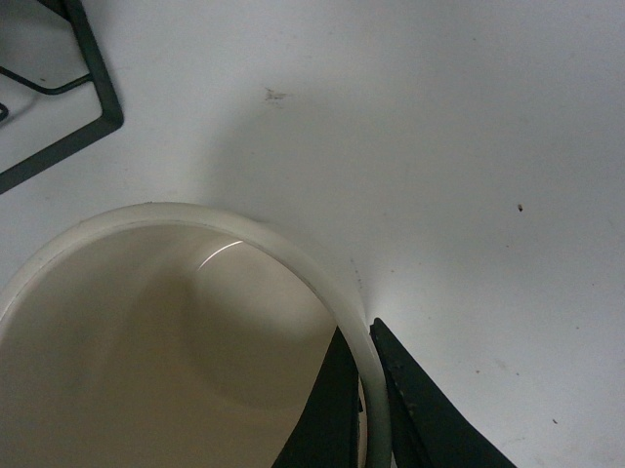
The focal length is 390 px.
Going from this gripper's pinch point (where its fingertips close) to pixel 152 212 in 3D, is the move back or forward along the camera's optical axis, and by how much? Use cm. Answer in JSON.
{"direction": "back", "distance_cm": 2.6}

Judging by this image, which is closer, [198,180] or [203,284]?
[203,284]

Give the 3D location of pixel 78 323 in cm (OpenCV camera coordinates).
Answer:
(-6.2, 2.2, 10.2)

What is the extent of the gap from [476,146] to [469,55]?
3.9 centimetres

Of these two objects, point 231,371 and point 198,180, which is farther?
point 198,180

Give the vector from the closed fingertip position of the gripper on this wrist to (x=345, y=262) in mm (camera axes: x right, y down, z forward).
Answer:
(6, -12, 71)

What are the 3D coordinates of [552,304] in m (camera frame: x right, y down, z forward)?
(0.095, 0.026, 0.153)

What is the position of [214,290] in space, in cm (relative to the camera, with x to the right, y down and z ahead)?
(-4.1, 2.1, 16.0)

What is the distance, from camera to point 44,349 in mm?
93

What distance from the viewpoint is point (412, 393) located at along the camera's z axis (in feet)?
0.232

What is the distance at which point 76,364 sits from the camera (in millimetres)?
105

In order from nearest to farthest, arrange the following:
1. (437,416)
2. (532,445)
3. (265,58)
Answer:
1. (437,416)
2. (532,445)
3. (265,58)

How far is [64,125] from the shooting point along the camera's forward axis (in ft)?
0.652

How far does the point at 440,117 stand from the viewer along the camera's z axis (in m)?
0.164

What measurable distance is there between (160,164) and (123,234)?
0.115 metres

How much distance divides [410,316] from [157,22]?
0.189 meters

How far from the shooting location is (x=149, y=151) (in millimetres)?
194

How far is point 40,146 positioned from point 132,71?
6.3 cm

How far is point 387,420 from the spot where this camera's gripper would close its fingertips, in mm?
29

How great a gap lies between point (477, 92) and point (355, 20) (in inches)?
2.47

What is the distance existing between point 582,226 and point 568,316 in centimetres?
3.6

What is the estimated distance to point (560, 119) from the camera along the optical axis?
0.154 metres

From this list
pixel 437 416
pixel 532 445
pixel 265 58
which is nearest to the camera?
pixel 437 416

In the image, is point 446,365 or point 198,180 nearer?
point 446,365

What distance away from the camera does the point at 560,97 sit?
0.154m

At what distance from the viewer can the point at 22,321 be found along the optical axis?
85mm

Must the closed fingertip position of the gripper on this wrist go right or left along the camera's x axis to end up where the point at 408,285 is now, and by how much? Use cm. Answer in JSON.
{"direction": "right", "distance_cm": 3.3}
